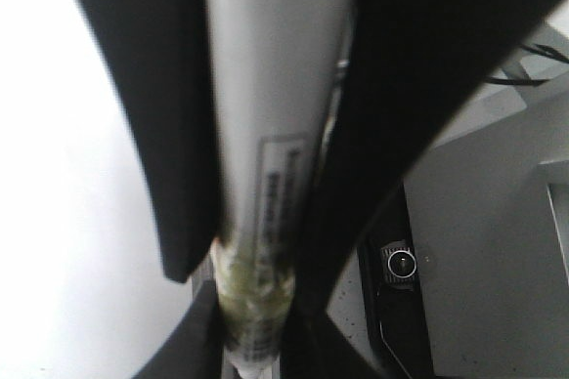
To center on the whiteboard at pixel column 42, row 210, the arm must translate left.
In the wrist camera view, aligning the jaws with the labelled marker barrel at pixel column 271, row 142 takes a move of 2 millimetres right and 55 millimetres up.
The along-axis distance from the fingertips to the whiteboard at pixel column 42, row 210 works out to 100 millimetres.
